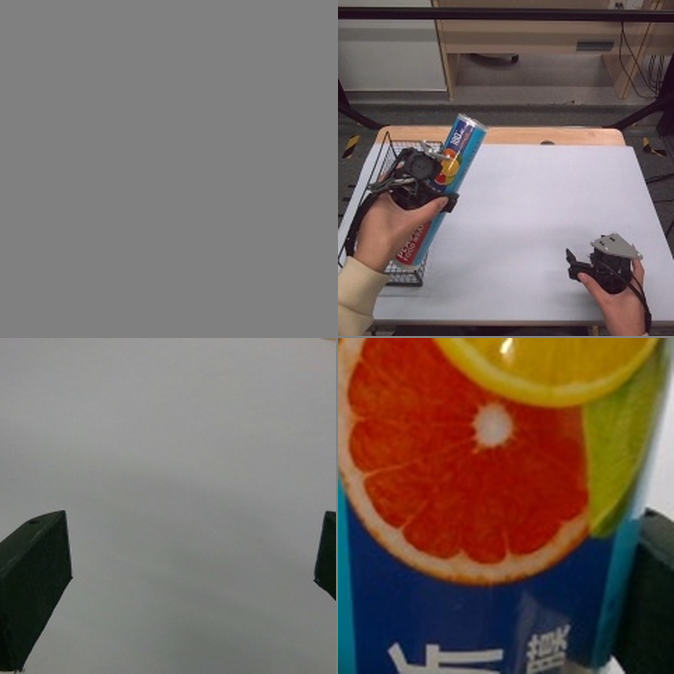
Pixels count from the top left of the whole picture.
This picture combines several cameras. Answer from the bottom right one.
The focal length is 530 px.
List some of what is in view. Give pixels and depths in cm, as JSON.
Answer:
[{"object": "blue tube", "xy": [459, 488], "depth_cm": 5.9}]

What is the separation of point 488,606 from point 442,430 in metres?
0.022

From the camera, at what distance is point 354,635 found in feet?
0.215

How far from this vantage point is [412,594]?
0.063 m

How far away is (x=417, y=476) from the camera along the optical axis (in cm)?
5.8

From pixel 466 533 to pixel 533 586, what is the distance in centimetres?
1.1

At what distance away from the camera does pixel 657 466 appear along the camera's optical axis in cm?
33.8

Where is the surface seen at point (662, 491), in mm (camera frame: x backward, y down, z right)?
(-334, -9, 87)

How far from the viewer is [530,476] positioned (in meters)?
0.061

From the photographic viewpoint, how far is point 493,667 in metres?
0.069

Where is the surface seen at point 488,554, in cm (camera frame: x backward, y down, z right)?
(-6.3, 0.6, -0.2)

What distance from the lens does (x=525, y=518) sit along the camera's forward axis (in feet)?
0.206

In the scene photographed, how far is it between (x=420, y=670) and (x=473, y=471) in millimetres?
27

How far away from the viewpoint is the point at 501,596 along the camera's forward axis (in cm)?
6.5
